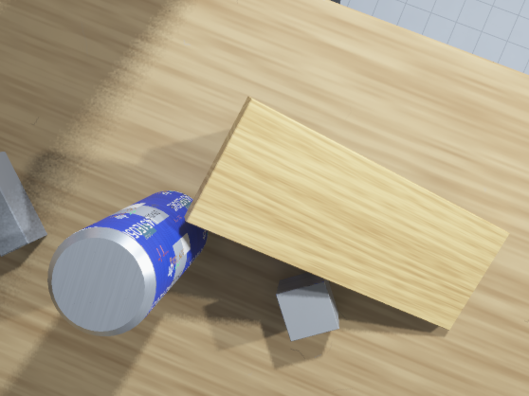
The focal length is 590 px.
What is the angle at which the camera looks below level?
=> about 80 deg
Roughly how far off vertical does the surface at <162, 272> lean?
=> about 0 deg
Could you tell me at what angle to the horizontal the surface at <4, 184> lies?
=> about 89 deg
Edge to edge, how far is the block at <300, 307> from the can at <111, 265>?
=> about 2.2 inches
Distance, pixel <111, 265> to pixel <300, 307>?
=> about 5.6 inches
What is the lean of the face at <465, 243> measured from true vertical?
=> about 66 deg
